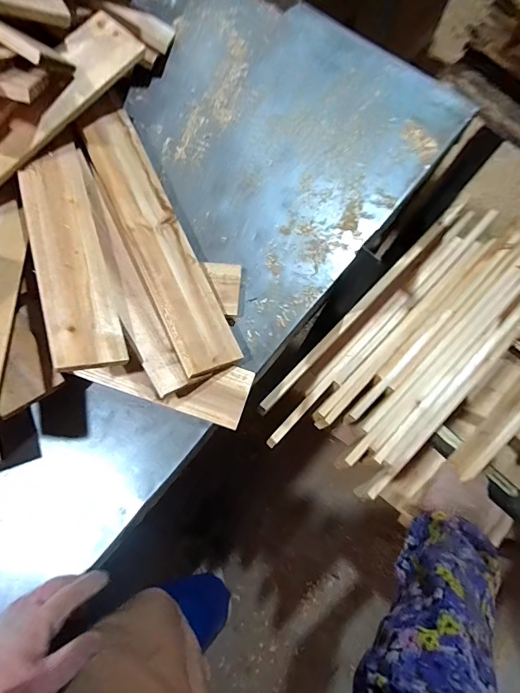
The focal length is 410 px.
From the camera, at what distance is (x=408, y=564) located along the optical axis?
0.52 m

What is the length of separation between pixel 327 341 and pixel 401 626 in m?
0.40

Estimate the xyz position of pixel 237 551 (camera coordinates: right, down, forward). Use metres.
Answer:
(-0.064, 0.577, 1.151)

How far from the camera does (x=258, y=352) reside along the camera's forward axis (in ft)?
1.90

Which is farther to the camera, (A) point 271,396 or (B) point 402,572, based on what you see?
(A) point 271,396

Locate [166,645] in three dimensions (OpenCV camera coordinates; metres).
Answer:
(-0.138, 0.440, 0.596)

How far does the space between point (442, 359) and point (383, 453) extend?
20.3 centimetres

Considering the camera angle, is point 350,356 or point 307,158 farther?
point 350,356

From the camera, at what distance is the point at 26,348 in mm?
513

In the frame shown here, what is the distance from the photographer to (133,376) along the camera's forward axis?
1.762ft

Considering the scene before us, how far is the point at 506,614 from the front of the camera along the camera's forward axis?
106.5 cm

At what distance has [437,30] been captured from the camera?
144.2cm

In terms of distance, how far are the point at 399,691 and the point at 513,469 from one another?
32.41 inches

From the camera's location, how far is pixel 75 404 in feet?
1.80

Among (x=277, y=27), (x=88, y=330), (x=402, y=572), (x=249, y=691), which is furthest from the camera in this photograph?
(x=249, y=691)

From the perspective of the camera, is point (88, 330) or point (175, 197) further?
point (175, 197)

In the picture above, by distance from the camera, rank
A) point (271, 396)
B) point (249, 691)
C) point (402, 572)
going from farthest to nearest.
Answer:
point (249, 691) → point (271, 396) → point (402, 572)

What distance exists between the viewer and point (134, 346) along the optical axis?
507 millimetres

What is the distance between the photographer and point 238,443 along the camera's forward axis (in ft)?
4.01

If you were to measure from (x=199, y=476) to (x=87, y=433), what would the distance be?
720 millimetres

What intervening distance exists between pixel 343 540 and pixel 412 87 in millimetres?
1063

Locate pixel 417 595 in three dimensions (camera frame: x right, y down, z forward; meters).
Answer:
(0.165, 0.261, 0.434)

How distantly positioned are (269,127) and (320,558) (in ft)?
3.47
